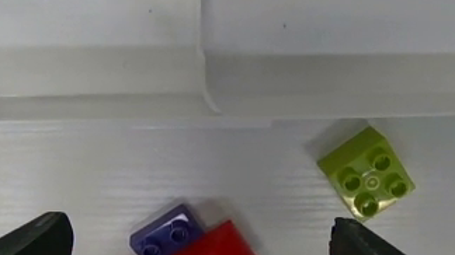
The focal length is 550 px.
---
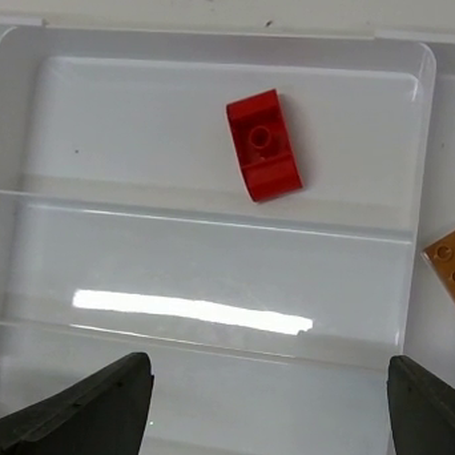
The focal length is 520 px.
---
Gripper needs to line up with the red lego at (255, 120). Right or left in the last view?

left

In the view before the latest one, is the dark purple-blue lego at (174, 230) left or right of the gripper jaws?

left

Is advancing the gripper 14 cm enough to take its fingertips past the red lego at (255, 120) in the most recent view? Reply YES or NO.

NO

